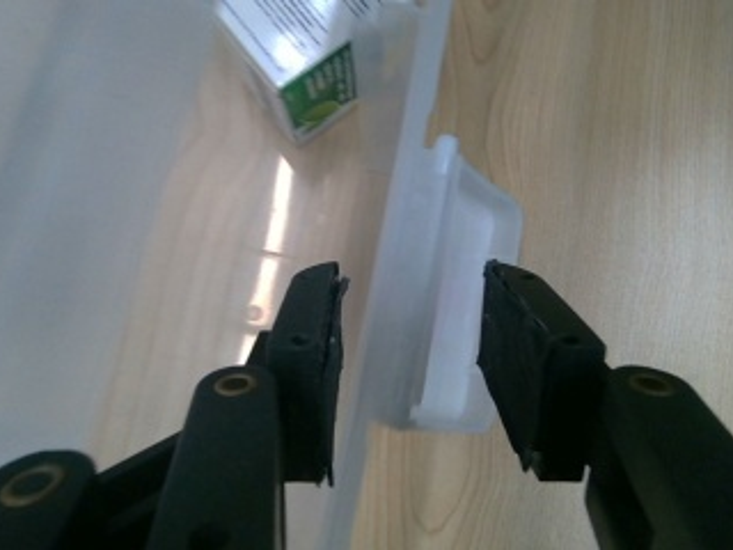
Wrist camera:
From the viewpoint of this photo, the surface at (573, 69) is 224 mm away.
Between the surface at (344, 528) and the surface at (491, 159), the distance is 162 mm.
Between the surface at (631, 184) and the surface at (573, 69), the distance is 58 mm.
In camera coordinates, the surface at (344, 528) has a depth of 189 mm.
